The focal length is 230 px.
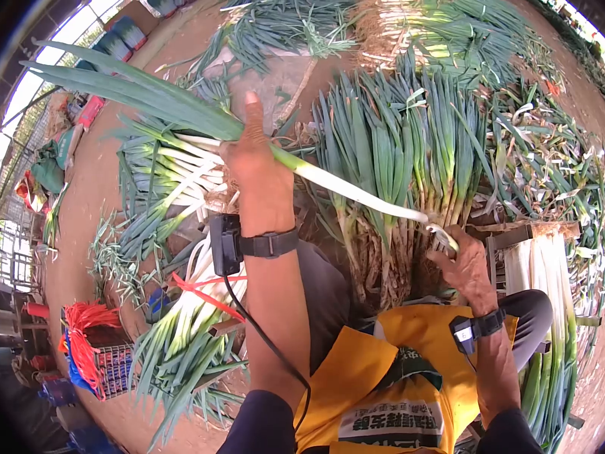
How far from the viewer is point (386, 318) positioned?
1.530 feet

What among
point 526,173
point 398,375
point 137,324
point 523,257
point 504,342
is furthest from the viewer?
point 137,324

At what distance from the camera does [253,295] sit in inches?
9.78

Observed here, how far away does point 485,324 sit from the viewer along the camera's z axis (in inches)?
10.00

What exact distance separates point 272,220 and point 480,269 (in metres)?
0.32

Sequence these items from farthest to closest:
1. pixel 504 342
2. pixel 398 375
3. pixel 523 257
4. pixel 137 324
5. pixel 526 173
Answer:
pixel 137 324, pixel 526 173, pixel 523 257, pixel 398 375, pixel 504 342

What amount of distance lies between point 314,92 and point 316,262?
3.090 feet

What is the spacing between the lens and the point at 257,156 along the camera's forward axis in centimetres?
21.9

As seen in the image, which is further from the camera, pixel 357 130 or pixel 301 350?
pixel 357 130

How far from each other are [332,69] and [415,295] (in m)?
1.13

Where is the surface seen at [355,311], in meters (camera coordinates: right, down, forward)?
(0.159, 0.259, 0.668)

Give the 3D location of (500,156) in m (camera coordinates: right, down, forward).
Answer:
(0.840, -0.307, 0.695)

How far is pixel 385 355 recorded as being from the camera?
0.34 m

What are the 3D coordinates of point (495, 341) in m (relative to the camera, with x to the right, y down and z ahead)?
(0.299, 0.182, 0.236)

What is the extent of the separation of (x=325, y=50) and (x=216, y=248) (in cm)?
129.6

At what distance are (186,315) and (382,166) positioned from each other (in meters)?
0.69

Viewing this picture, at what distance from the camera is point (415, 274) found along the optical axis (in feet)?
2.26

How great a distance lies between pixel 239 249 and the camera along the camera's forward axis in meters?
0.24

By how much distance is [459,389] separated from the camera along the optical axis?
277mm

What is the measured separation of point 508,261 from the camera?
0.46 meters

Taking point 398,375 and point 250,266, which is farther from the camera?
point 398,375

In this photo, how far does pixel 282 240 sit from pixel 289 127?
0.83 metres

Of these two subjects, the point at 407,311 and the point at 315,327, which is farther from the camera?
the point at 407,311
